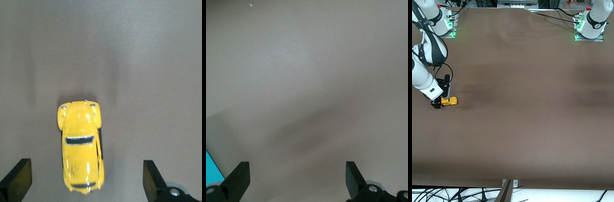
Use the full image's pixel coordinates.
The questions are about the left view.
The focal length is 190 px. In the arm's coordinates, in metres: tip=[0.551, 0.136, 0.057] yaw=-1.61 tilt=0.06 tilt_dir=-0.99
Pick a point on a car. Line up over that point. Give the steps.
Car: pixel (81, 146)
Going straight down, the gripper lands at: (89, 151)
Gap right in the picture ≈ -0.007 m
Gap up in the picture ≈ 0.006 m
Picture right, in the arm's axes = (cos(yaw), sin(yaw)) = (cos(-1.61), sin(-1.61)) = (-0.039, -0.999)
Picture up, in the arm's axes = (-sin(yaw), cos(yaw)) = (0.999, -0.039)
Move = gap right * picture right + gap up * picture up = -0.007 * (-0.039, -0.999) + 0.006 * (0.999, -0.039) = (0.006, 0.007) m
Goal = tip + move = (0.551, 0.136) + (0.006, 0.007) = (0.557, 0.143) m
Length of the move = sqrt(0.006^2 + 0.007^2) = 0.009 m
Lined up before moving (within 0.02 m)? 0.009 < 0.02, so yes
